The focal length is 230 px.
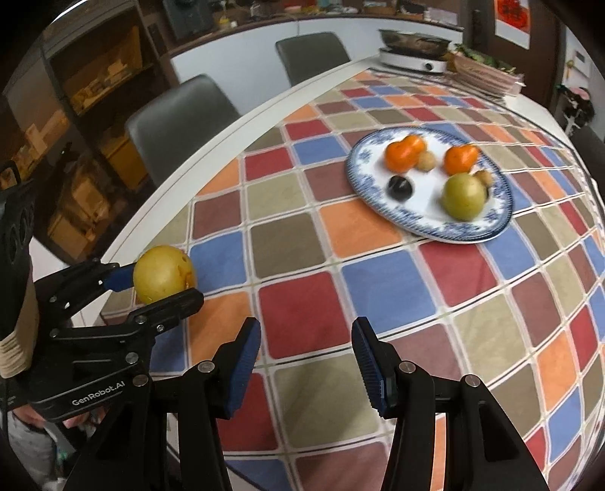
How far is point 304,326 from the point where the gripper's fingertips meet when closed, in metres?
0.056

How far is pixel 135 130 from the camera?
0.516 meters

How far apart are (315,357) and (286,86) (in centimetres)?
133.4

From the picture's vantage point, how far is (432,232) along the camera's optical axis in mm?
191

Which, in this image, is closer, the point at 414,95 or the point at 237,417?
the point at 237,417

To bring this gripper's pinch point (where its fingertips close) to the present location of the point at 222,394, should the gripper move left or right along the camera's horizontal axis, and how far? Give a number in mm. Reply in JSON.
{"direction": "left", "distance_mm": 30}

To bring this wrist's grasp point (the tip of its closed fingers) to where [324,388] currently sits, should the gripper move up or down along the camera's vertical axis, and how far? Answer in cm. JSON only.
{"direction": "down", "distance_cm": 5.9}

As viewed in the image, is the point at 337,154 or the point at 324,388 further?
the point at 337,154

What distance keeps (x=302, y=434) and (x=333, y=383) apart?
0.048m

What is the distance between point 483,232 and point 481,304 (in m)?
0.073

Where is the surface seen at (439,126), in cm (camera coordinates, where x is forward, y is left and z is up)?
(31.0, -23.5, 23.5)

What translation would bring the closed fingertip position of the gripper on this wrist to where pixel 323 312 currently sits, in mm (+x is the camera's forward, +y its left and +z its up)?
(57, -13, -6)

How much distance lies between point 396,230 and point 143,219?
36.4 cm

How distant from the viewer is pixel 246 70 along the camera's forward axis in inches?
31.33

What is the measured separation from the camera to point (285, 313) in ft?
0.626

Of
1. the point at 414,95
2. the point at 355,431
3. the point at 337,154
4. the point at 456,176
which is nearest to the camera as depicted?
the point at 355,431

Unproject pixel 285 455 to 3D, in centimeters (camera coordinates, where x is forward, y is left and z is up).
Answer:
(12.9, 1.6, -14.7)

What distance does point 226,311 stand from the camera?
0.200 metres

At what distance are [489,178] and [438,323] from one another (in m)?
0.194

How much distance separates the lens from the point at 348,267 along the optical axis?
0.668ft

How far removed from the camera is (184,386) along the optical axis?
6.2 centimetres

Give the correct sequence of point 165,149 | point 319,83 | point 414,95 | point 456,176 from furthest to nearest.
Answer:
1. point 165,149
2. point 319,83
3. point 414,95
4. point 456,176

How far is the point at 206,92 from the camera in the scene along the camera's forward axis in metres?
0.614

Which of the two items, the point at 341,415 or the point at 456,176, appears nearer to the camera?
the point at 341,415

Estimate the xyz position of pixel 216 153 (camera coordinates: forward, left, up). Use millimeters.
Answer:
(356, 156, 186)

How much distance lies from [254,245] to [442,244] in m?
0.188

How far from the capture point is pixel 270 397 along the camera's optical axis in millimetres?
156
